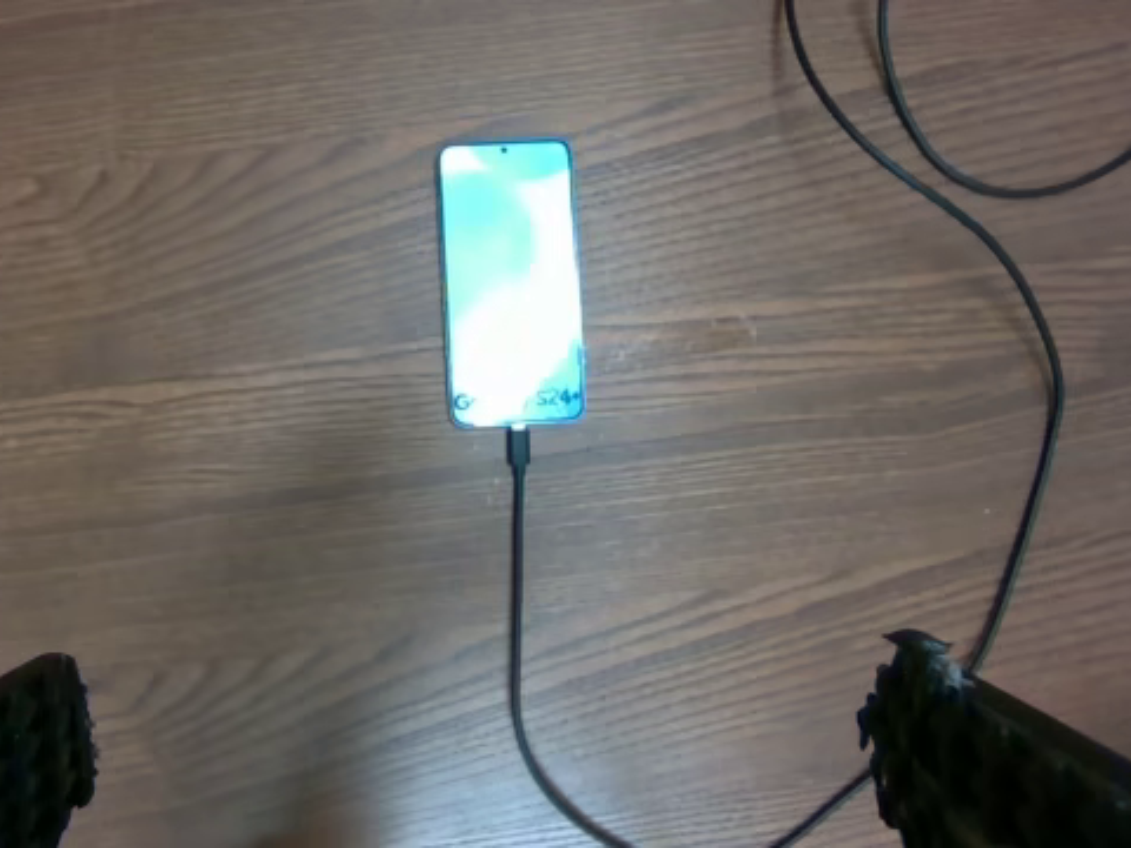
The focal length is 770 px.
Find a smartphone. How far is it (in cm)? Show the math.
Pixel: (510, 232)
Edges: (504, 143), (518, 425)
Apparent size = sqrt((518 - 504)^2 + (425 - 143)^2) = 282 px
True size: about 15.7 cm
Depth = focal length * true size / apparent size = 770 * 15.7 / 282 = 42.9 cm
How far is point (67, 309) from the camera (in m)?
0.425
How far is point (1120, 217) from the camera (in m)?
0.445
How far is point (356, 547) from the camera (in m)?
0.433
